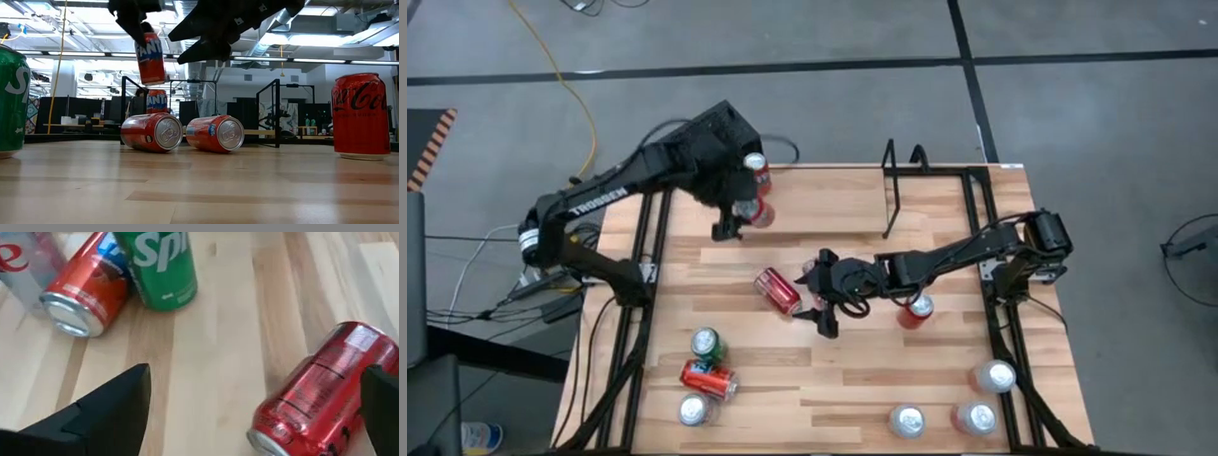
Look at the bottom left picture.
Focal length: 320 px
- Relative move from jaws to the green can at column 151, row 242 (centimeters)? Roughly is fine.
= left 8, then up 3, then forward 18
